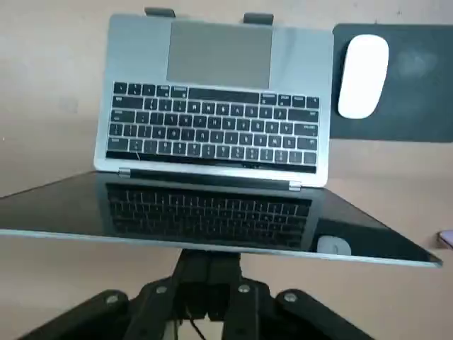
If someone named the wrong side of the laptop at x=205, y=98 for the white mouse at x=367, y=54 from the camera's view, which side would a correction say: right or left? right
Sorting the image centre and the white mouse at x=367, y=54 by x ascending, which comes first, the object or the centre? the centre
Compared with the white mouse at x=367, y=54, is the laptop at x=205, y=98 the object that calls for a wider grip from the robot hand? yes
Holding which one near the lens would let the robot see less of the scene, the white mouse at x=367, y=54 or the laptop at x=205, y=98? the laptop
